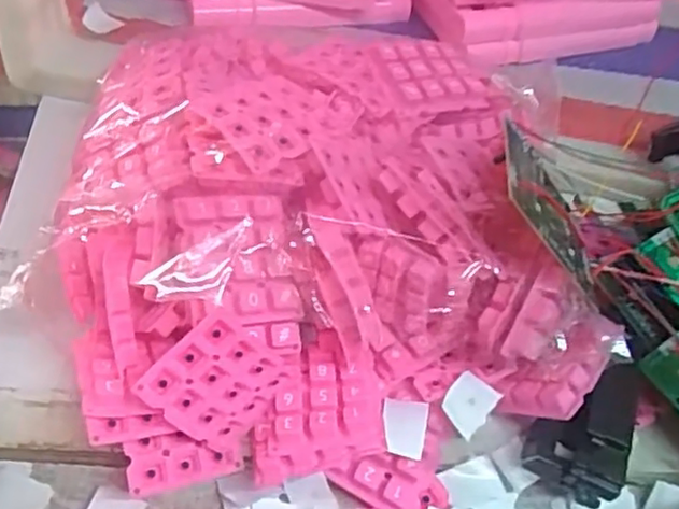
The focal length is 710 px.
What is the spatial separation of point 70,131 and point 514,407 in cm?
31.1

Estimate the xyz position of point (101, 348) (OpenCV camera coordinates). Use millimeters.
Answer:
(-109, 43, 315)

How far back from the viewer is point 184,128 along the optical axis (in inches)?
12.50

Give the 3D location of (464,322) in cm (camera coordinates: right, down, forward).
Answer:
(6.0, 3.3, 35.1)

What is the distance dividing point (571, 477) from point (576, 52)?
1.094 ft

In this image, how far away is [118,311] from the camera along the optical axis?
287 mm

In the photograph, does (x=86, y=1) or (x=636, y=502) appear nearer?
(x=636, y=502)

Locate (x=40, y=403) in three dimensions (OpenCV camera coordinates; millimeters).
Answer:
(-140, 70, 322)

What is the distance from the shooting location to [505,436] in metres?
0.353

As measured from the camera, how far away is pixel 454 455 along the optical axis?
1.119 ft

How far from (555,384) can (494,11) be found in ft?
0.905

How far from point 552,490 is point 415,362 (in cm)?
9.0

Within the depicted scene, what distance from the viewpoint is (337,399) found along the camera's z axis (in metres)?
0.311

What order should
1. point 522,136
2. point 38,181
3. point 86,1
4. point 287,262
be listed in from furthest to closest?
point 86,1 > point 38,181 > point 522,136 > point 287,262

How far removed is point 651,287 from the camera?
358 millimetres

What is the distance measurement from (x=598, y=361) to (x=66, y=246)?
247 mm

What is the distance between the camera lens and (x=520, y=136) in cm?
34.9

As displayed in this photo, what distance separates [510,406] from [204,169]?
184 mm

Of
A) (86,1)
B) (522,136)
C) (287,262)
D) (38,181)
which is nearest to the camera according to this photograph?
(287,262)

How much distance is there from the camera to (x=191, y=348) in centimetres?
28.6

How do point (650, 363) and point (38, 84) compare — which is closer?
point (650, 363)

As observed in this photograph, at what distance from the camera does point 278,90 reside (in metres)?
0.340

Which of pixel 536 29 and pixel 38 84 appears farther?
pixel 536 29
